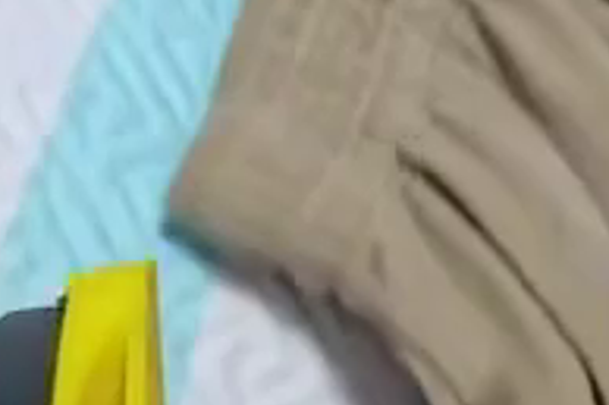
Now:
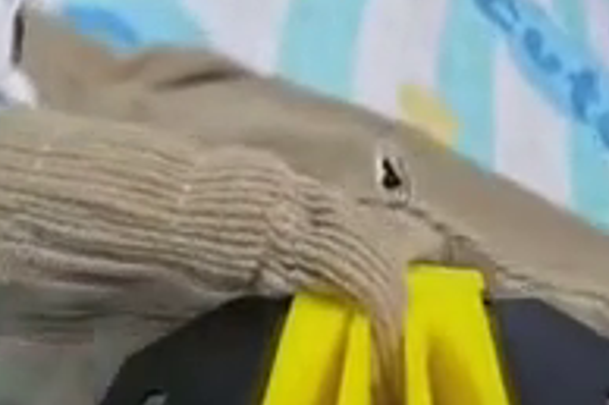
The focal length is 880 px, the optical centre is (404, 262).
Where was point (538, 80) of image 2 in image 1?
out of view
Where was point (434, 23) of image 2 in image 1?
out of view
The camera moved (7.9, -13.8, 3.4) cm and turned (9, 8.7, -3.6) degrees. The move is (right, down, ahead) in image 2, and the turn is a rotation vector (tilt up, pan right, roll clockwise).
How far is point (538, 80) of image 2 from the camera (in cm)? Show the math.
Match in image 1: out of view, so can't triangulate
Estimated depth: about 84.8 cm
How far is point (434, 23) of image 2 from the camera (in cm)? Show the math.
Match in image 1: out of view, so can't triangulate
Estimated depth: about 77.0 cm
